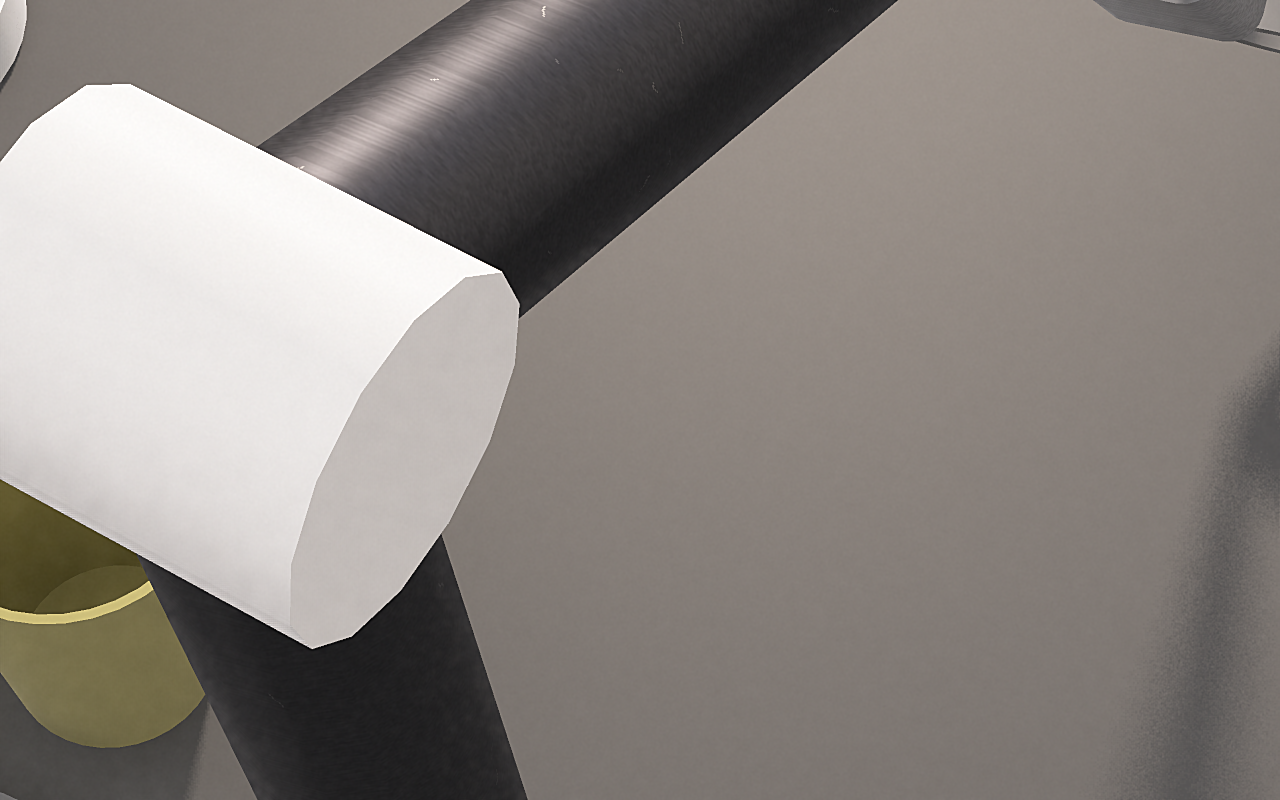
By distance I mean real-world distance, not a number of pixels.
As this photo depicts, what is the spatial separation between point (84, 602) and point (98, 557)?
0.01 meters

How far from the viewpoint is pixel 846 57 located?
1.36 metres

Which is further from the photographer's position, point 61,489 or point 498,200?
point 498,200

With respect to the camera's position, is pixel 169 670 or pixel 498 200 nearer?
pixel 498 200

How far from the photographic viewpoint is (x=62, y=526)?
4.091 feet

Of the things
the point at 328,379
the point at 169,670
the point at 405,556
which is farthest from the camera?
the point at 169,670

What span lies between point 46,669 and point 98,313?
0.57 metres

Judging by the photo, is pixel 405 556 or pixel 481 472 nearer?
pixel 405 556

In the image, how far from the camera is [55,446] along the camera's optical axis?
628 mm

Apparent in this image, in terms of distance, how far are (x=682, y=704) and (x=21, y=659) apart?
19.8 centimetres

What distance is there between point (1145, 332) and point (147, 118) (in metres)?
0.70

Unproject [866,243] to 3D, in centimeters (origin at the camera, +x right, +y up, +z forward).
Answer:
(7.1, 4.9, 132.0)

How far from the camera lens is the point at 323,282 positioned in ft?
2.03

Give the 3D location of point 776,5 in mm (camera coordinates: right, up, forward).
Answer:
(25, 72, 770)

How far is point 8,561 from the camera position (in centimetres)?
123.8

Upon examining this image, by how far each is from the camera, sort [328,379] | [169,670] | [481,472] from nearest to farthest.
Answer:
1. [328,379]
2. [169,670]
3. [481,472]

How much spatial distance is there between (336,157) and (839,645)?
0.61 metres

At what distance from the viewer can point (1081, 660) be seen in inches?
48.98

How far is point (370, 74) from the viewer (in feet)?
2.29

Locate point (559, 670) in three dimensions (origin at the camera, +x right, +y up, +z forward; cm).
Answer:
(-2.4, -8.1, 124.9)

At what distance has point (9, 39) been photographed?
1354mm

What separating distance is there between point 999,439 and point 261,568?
0.68 meters

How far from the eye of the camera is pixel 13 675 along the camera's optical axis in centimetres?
120.0
